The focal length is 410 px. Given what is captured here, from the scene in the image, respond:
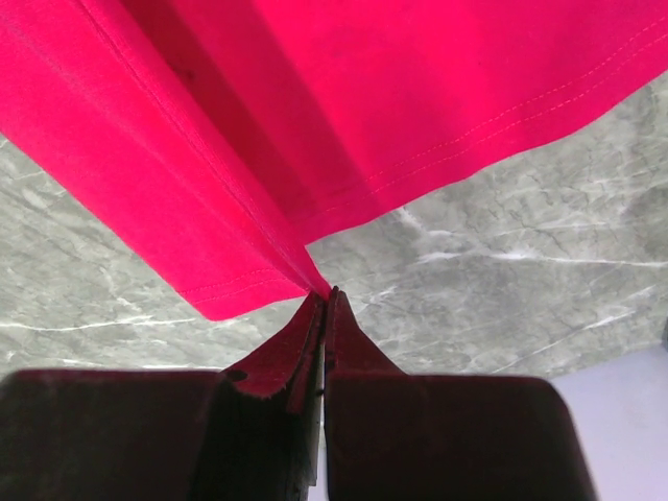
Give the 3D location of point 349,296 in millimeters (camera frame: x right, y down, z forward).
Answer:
(4, 26, 224)

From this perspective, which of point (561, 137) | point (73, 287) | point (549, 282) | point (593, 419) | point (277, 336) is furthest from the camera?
point (593, 419)

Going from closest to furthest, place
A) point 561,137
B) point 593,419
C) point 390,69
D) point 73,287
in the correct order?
point 390,69 < point 561,137 < point 73,287 < point 593,419

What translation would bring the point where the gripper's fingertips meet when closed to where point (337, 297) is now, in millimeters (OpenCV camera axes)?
(4, -2, -14)

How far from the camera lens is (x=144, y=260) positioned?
18.4 cm

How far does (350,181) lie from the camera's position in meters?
0.169

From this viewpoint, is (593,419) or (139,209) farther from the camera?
(593,419)

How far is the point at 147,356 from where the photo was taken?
0.241m

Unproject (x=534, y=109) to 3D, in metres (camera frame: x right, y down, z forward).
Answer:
(0.073, -0.053, 0.154)

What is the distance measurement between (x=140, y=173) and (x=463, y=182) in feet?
0.432

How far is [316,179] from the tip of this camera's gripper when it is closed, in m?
0.050

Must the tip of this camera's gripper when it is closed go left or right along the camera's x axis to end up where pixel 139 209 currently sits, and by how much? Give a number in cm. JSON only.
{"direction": "left", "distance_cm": 7.6}

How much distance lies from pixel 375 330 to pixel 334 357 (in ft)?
0.543

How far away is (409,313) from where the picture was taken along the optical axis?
239 mm

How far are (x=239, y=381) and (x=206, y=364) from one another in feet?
0.658

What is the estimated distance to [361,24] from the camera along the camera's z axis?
127 millimetres

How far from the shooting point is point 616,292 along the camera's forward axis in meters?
0.248

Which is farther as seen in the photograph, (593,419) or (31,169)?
(593,419)

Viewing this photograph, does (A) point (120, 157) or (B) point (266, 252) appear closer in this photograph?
(A) point (120, 157)

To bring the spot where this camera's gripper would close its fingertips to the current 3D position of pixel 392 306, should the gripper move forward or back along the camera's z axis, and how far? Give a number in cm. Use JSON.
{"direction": "forward", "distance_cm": 8.4}

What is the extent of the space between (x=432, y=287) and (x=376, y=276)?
0.034m

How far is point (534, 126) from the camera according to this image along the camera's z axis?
159 mm

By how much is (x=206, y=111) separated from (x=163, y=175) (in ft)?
0.103

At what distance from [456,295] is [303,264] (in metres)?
0.116

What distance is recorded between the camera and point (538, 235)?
20.7cm

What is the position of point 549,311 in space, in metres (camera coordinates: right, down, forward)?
(0.129, 0.039, 0.254)

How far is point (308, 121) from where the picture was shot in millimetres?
148
